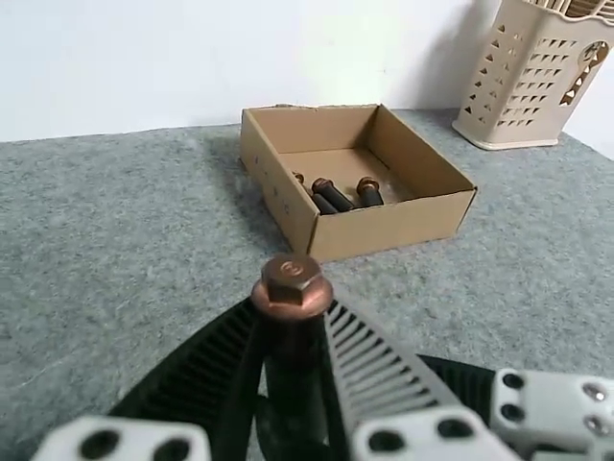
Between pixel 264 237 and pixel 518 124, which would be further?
pixel 518 124

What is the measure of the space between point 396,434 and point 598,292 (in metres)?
0.401

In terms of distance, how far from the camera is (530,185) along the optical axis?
0.497 metres

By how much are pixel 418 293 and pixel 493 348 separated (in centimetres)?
6.7

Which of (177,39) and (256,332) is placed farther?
(177,39)

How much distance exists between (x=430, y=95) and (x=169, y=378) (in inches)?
24.84

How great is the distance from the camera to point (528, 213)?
0.459m

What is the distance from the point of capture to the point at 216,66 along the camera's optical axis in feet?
1.607

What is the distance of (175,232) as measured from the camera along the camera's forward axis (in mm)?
366

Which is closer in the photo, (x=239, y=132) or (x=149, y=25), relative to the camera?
(x=149, y=25)

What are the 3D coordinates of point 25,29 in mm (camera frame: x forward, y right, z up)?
(398, -261, 184)

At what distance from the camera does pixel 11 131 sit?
0.452 metres

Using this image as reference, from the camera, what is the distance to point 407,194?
47.6 cm

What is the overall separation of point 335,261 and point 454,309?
10.2 cm

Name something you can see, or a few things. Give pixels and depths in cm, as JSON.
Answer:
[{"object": "bolt", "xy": [291, 283], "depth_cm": 10.8}, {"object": "beige perforated holder", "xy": [537, 72], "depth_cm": 53.1}, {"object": "box", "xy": [288, 206], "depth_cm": 36.8}]

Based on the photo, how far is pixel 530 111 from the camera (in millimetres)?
574

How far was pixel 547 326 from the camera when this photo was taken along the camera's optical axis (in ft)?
1.144

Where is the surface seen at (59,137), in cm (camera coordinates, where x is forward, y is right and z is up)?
(43.6, -24.8, 9.1)
